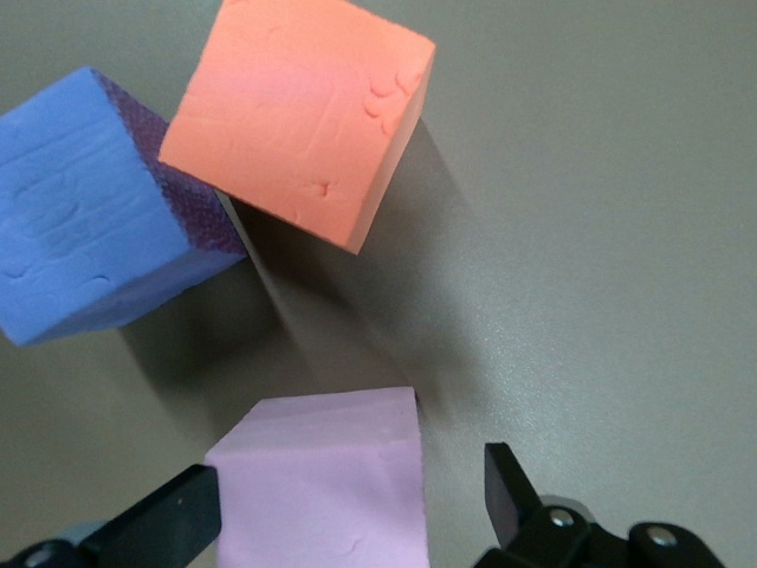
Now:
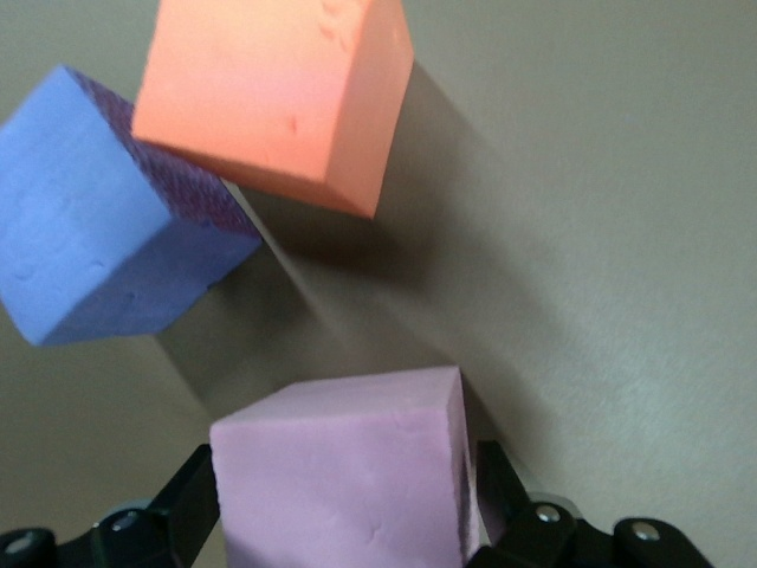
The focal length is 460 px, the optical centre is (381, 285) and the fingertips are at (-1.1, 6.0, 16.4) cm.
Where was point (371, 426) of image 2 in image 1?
[356, 455]
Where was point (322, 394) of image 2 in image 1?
[298, 417]
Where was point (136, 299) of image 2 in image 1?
[122, 304]
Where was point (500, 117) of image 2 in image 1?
[485, 187]
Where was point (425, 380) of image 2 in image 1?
[389, 404]
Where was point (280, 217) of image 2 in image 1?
[268, 235]
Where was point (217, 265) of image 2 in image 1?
[201, 275]
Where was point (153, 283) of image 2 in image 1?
[143, 292]
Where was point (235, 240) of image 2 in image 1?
[227, 257]
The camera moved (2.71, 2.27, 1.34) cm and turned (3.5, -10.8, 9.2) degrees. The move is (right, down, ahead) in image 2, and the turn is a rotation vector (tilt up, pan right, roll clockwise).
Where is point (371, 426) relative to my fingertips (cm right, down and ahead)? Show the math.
Same point in image 1: (356, 455)
Lens distortion: small
With the camera's turn undone = (356, 455) rotated by (-3.5, 10.8, -9.2) degrees = (474, 485)
Shift in x = 474 - 371 = 103 px
Pixels from centre = 474 - 381 = 93 px
Depth = (focal length * move right - pixels from centre * move ahead) / shift = (460 * 2.71 - 93 * 1.34) / 103 = (1246.6 - 124.62) / 103 = 1121.98 / 103 = 10.9 cm
Right of the camera = (x - centre x) * depth / focal length = (371 - 381) * 10.9 / 460 = -0.2 cm
Down from the camera = (y - centre y) * depth / focal length = (426 - 285) * 10.9 / 460 = 3.3 cm
Offset = (right, down, depth) - fingertips = (-0.2, 3.3, 10.9) - (-1.1, 6.0, 16.4) = (0.9, -2.7, -5.5) cm
Is that point where the fingertips would close? no
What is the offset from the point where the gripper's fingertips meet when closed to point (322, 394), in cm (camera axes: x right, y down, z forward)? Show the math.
Same point in image 1: (298, 417)
Lens distortion: small
With the camera's turn undone = (298, 417) rotated by (-3.5, 10.8, -9.2) degrees = (409, 451)
Shift in x = 409 - 322 = 87 px
Pixels from centre = 409 - 381 = 28 px
Depth = (focal length * move right - pixels from centre * move ahead) / shift = (460 * 2.71 - 28 * 1.34) / 87 = (1246.6 - 37.52) / 87 = 1209.08 / 87 = 13.9 cm
Right of the camera = (x - centre x) * depth / focal length = (322 - 381) * 13.9 / 460 = -1.8 cm
Down from the camera = (y - centre y) * depth / focal length = (394 - 285) * 13.9 / 460 = 3.3 cm
Offset = (right, down, depth) - fingertips = (-1.8, 3.3, 13.9) - (-1.1, 6.0, 16.4) = (-0.7, -2.7, -2.5) cm
Is that point where the fingertips would close? no
